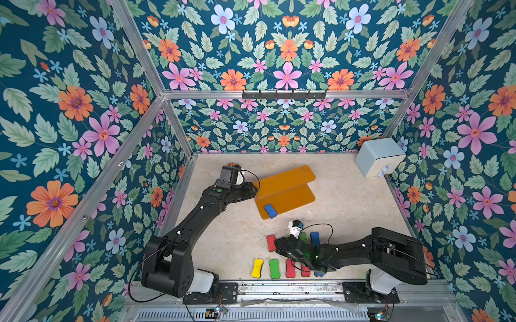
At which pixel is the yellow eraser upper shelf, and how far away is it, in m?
(258, 263), 0.812 m
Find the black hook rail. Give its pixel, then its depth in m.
(260, 95), 0.936 m
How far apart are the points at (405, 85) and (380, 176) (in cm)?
46.6
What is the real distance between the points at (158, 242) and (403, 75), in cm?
112.9
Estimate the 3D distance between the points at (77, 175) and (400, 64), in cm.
126.0
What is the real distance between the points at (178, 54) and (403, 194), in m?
1.263
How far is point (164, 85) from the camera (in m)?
0.934
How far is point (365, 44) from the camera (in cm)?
80.0
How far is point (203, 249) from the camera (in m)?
0.869
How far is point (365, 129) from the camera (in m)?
1.135
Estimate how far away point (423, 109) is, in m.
0.899
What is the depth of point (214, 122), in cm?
110.3
